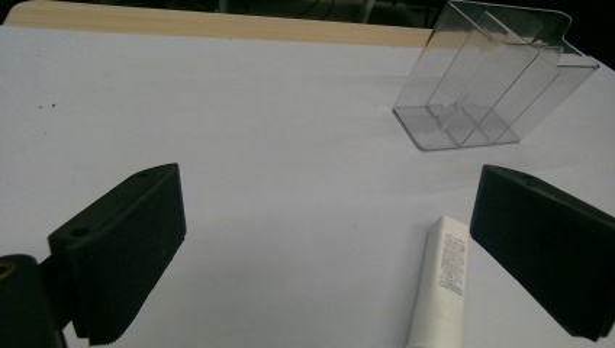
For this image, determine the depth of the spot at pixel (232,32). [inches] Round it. Around 14in
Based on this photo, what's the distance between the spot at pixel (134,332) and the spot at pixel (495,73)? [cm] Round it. Around 29cm
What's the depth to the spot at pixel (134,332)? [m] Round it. Around 0.14m
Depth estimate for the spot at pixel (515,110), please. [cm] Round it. Around 27cm
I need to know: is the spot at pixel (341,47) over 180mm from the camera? Yes
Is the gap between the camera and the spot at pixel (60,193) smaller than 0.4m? Yes
